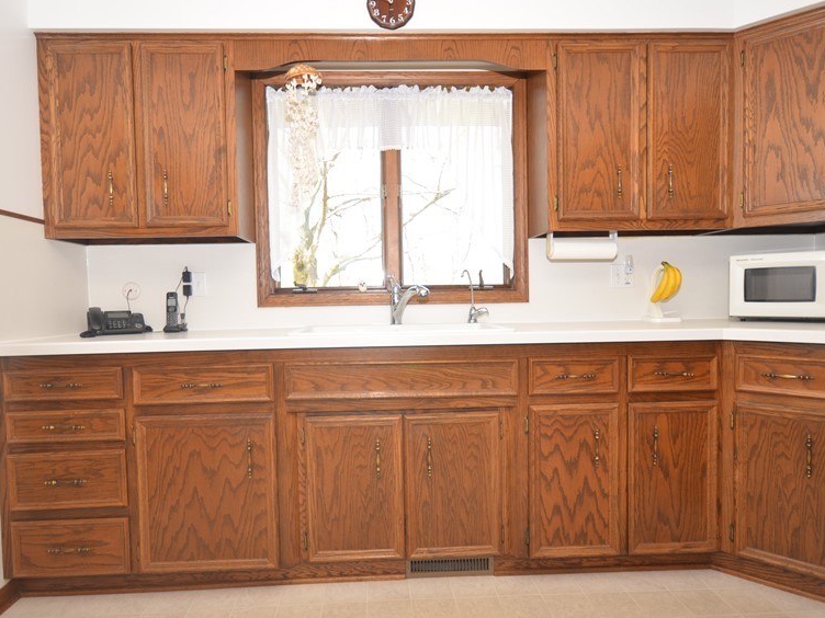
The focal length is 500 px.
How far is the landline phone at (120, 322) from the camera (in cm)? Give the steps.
Opposite edges: (80, 334), (151, 328)
True size across the view ≈ 30.6 cm
Size in pixels = √((151 − 80)² + (334 − 328)²) = 71 px
Distance = focal length × true size ÷ size in pixels = 500 × 30.6 ÷ 71 = 215.5 cm
